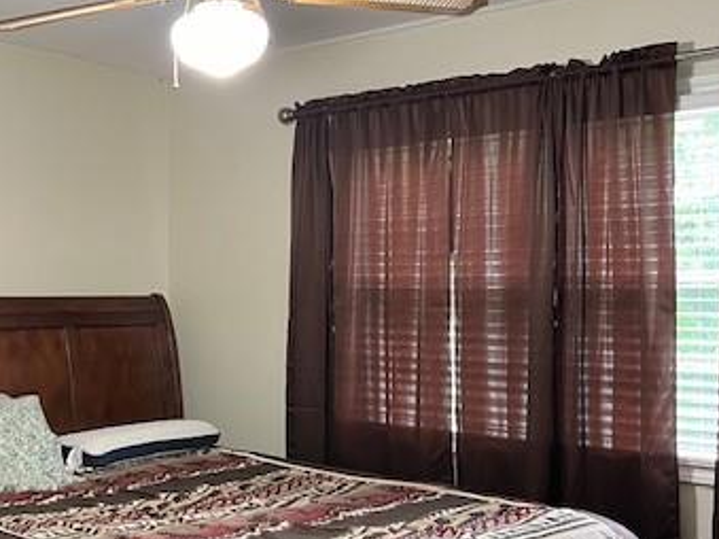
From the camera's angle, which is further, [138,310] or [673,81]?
[138,310]

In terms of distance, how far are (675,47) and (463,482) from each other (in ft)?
5.33

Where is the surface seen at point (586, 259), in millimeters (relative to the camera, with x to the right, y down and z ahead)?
(739, -28, 3378)

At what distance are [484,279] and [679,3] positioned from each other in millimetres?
1078

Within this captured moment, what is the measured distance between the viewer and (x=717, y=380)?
322 cm

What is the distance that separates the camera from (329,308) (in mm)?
4000

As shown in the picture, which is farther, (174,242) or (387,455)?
(174,242)

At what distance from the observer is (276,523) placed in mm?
2749

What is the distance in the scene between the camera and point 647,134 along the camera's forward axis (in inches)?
130

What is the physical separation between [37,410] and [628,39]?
242 centimetres

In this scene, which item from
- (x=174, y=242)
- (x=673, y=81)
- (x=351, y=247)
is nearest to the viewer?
(x=673, y=81)

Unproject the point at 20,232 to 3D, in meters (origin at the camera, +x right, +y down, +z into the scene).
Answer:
(-1.43, -0.16, 4.03)

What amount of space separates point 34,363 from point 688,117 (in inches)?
100

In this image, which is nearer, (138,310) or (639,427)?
(639,427)

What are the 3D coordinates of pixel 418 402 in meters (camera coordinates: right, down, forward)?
(0.22, 0.50, 3.74)

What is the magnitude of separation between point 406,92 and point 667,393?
4.75 ft

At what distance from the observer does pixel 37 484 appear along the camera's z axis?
3.17 m

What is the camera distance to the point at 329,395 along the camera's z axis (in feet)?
13.1

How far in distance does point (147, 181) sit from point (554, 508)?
8.23 ft

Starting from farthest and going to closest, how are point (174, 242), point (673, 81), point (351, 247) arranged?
point (174, 242) > point (351, 247) > point (673, 81)

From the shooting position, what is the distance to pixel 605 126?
338cm

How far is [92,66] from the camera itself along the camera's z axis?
434 cm

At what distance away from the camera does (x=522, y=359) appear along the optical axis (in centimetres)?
350
